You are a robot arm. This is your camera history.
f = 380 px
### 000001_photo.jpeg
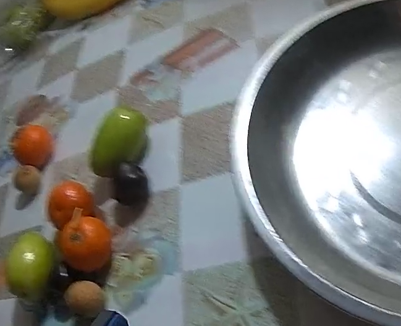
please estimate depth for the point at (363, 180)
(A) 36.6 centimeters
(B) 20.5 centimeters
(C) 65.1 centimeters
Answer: B
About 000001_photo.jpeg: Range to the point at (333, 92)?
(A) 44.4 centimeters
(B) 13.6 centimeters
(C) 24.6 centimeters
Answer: C
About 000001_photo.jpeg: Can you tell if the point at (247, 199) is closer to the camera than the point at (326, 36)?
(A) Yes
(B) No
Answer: A
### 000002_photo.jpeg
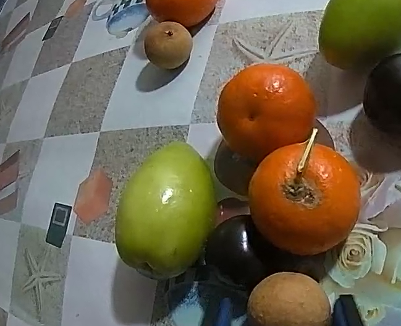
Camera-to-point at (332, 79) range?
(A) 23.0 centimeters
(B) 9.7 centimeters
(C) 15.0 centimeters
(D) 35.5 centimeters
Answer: C
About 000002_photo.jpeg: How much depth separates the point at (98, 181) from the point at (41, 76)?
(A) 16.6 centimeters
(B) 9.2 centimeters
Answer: B
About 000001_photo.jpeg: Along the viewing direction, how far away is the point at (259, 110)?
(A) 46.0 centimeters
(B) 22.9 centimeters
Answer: B
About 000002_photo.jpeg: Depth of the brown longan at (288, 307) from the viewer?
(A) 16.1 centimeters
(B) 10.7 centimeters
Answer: B
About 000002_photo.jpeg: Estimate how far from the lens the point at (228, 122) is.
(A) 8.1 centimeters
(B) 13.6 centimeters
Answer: B
